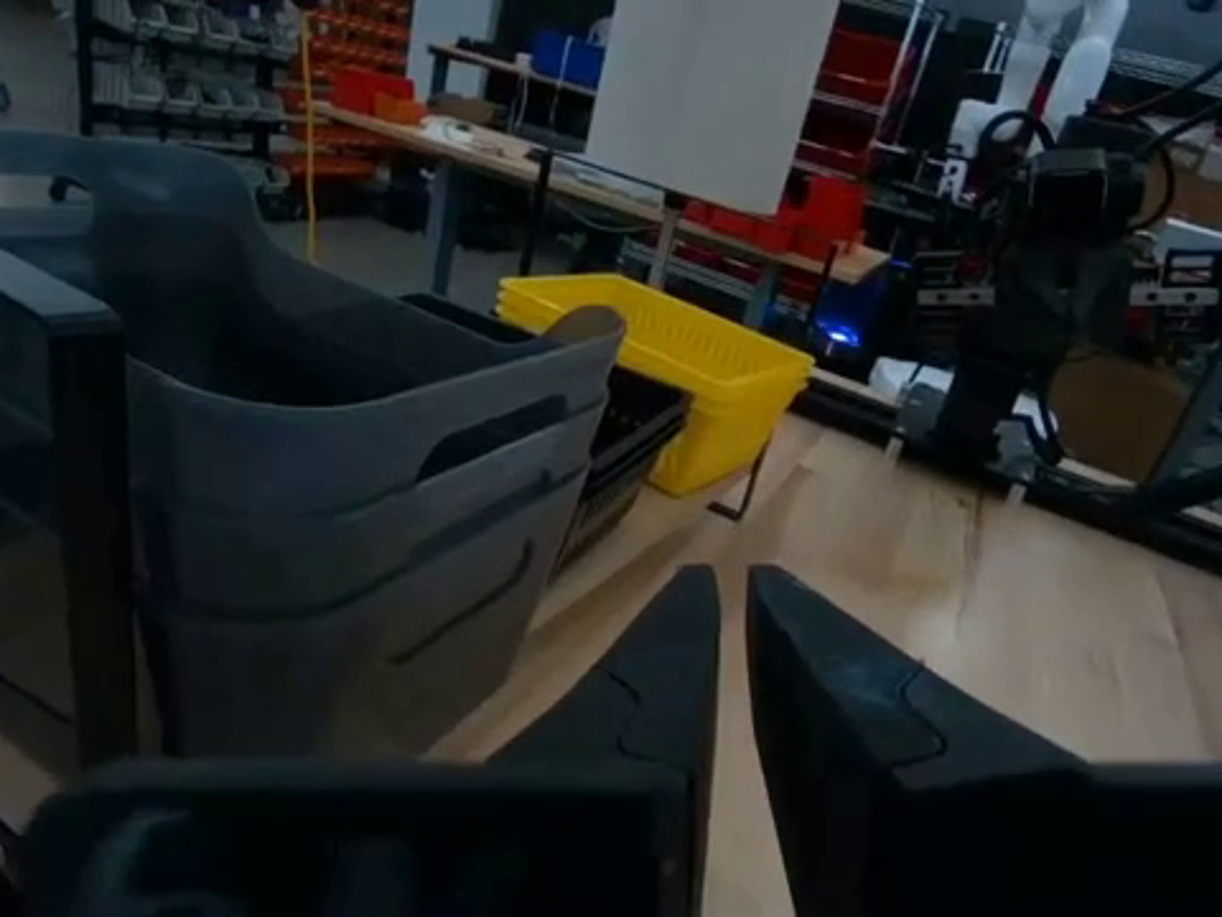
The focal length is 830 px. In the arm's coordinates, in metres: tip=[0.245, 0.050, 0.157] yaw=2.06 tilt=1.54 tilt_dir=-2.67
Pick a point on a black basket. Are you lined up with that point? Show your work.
Black basket: at (617, 485)
Going straight down, the gripper lands: below the picture
Error right in the picture ≈ -0.008 m
Error up in the picture ≈ 0.213 m
Picture right, in the arm's axes = (cos(yaw), sin(yaw)) = (cos(2.06), sin(2.06)) = (-0.470, 0.883)
Picture up, in the arm's axes = (-sin(yaw), cos(yaw)) = (-0.883, -0.470)
Move = error right * picture right + error up * picture up = -0.008 * (-0.470, 0.883) + 0.213 * (-0.883, -0.470) = (-0.184, -0.107) m
Goal = tip + move = (0.245, 0.050) + (-0.184, -0.107) = (0.061, -0.057) m
Distance to move = sqrt((-0.184)^2 + (-0.107)^2) = 0.213 m
Lined up (within 0.02 m)? 0.213 >= 0.02, so no
